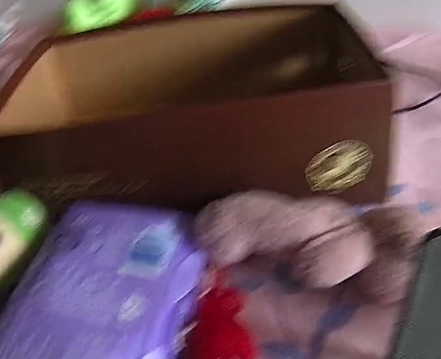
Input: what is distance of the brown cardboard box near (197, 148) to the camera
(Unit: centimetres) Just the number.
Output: 32.8
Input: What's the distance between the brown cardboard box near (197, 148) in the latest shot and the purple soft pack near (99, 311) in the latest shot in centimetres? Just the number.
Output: 12.6
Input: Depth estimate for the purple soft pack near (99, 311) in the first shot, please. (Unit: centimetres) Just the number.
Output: 26.6
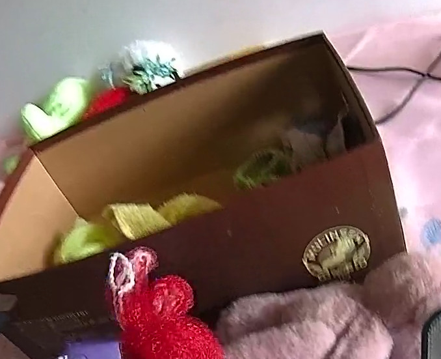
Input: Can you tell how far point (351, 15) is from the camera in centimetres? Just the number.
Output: 65.7
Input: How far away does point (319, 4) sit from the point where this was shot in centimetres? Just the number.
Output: 65.8
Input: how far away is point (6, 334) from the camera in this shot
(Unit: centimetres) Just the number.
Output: 35.3
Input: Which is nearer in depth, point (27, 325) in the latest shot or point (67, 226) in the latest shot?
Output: point (27, 325) in the latest shot
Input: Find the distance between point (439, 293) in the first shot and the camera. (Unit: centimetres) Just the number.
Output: 19.5
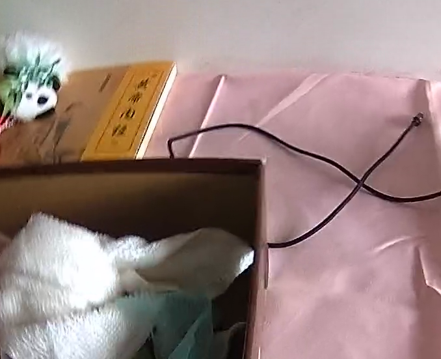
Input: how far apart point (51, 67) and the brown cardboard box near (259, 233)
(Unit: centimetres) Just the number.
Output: 39.7
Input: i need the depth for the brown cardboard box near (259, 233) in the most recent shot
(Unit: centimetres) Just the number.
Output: 24.2
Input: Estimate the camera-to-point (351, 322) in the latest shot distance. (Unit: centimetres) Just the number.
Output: 31.6
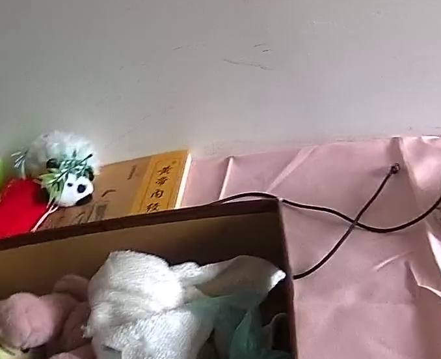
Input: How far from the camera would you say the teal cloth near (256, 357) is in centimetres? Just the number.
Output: 27.0
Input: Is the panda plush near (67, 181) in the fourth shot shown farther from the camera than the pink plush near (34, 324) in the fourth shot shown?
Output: yes
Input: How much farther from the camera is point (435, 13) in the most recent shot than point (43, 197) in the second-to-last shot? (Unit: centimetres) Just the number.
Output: 24.0
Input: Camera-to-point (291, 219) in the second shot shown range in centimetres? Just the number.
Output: 27.6
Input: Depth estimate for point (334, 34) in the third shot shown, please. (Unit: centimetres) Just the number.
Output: 51.2
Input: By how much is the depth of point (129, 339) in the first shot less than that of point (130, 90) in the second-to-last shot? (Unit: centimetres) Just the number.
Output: 28.1
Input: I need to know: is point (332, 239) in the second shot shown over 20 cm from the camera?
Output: yes
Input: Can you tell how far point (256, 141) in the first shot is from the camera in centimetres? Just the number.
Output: 33.2
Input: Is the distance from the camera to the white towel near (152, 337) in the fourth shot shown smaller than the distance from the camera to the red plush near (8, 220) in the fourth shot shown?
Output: yes
